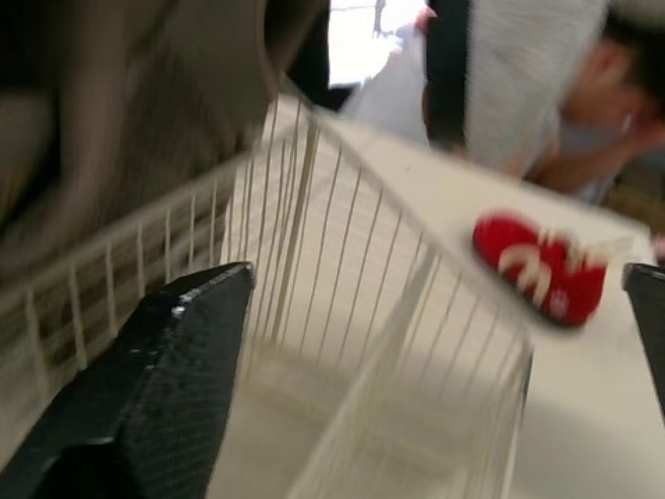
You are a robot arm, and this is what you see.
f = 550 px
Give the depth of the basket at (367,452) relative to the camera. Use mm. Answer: 334 mm
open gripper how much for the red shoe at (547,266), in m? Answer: 0.064 m
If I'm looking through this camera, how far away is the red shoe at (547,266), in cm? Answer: 49.1 cm
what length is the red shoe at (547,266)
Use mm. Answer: 144 mm
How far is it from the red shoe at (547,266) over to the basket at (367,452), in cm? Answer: 24.7 cm
